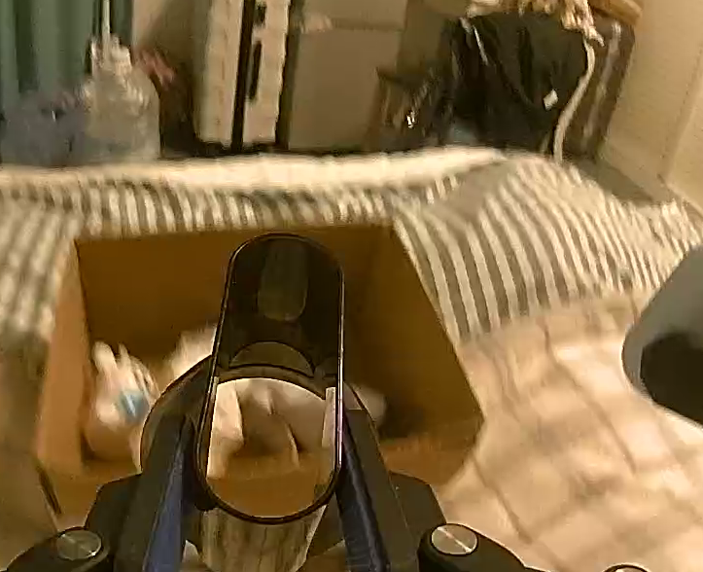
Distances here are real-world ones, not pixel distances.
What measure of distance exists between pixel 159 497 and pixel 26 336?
356 millimetres

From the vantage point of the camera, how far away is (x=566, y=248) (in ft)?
1.66

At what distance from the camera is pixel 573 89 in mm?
1466

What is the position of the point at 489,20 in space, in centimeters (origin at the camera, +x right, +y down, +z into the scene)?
(37.9, -68.3, 143.2)

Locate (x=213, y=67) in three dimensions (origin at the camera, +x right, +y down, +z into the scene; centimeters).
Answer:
(-44.0, -72.1, 184.3)

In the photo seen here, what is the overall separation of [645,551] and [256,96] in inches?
75.56

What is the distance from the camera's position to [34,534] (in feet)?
0.90

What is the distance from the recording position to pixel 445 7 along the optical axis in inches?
82.66

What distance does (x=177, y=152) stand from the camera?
200.4 centimetres

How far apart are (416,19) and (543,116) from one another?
979mm

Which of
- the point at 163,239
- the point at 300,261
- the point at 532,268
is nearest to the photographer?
the point at 300,261

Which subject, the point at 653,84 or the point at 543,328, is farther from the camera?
the point at 653,84

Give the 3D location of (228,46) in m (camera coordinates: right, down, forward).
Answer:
(-0.384, -0.780, 1.808)

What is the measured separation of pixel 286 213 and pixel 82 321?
277 millimetres

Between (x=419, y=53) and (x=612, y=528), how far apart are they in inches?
85.69

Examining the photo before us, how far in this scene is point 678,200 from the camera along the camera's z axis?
2.46 m

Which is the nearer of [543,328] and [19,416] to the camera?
[19,416]

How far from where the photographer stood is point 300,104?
2.06m

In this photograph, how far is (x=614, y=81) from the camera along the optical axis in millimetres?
2539

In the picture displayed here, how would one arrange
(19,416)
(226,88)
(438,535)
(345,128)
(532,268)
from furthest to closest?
(345,128) > (226,88) > (532,268) > (19,416) > (438,535)

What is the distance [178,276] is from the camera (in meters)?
0.40

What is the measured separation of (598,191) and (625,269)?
5.33 inches

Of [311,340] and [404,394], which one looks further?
[404,394]
